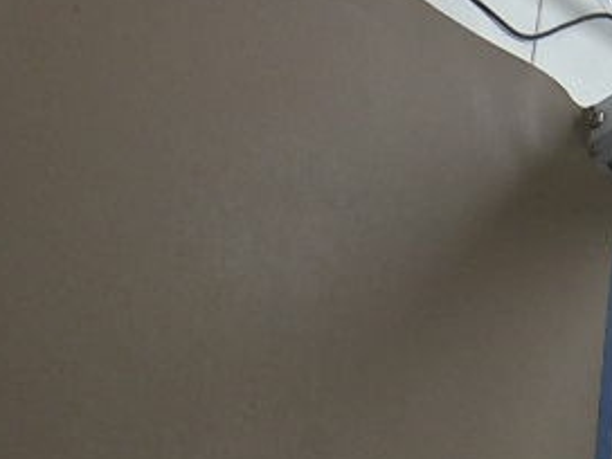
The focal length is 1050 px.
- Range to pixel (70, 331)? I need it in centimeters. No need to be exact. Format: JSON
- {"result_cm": 33}
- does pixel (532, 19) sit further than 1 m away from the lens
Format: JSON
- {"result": false}
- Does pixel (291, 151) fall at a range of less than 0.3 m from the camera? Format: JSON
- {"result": false}
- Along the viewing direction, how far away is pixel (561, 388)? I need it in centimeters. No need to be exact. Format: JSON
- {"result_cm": 45}
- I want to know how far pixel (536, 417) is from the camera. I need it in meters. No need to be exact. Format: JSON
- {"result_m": 0.43}
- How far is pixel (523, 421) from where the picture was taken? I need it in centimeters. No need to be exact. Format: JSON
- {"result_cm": 43}
